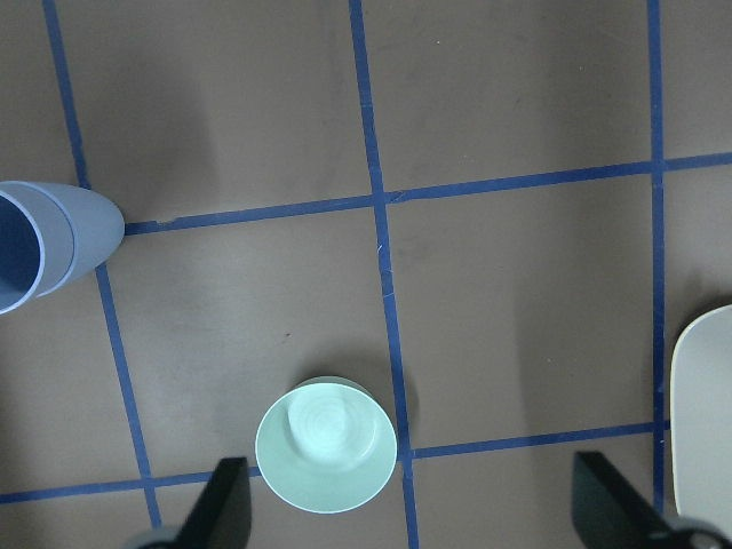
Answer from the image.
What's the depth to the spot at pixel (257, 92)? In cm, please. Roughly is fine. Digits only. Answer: 43
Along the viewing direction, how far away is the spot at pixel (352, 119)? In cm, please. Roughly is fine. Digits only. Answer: 44
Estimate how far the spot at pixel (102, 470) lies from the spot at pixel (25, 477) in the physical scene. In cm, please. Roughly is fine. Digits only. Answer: 7
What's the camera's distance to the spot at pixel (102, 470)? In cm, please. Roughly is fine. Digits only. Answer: 50
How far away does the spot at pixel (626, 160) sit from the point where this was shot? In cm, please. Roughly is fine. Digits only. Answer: 44
